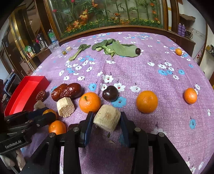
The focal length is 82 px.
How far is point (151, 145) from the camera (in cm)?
6.2
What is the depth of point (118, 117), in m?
0.10
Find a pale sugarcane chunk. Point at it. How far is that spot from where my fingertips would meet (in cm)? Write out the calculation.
Where the fingertips would meet: at (106, 115), depth: about 12.9 cm
Pale sugarcane chunk: at (107, 117), depth: about 9.6 cm
Forward = object depth - fingertip depth = 9.6 - 12.9 = -3.3 cm
Right of the fingertips: about 0.1 cm
Down from the fingertips: about -0.6 cm
Total distance = sqrt(forward^2 + right^2 + down^2) = sqrt((-3.3)^2 + 0.1^2 + (-0.6)^2) = 3.4 cm
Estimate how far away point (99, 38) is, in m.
0.43
